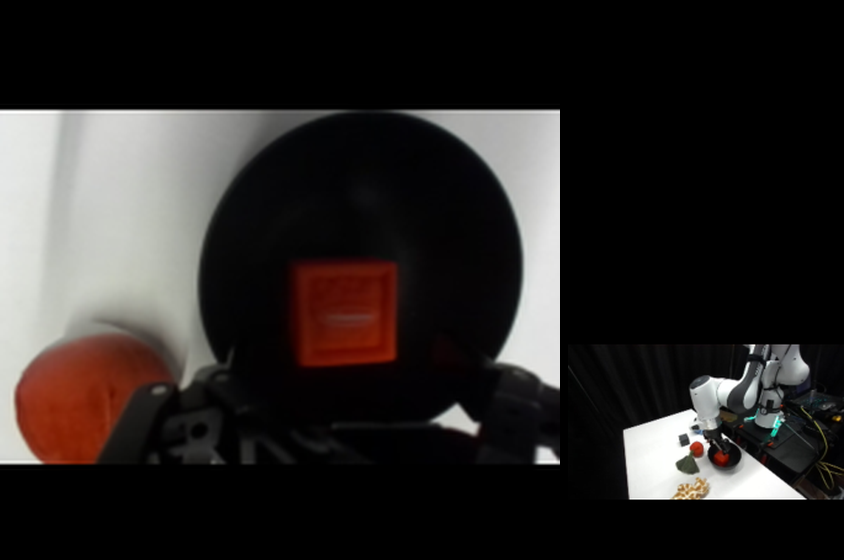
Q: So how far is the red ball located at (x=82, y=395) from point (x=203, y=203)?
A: Approximately 13.0 cm.
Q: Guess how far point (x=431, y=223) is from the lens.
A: Approximately 21.2 cm.
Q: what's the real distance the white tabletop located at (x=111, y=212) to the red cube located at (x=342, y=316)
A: Approximately 15.8 cm.
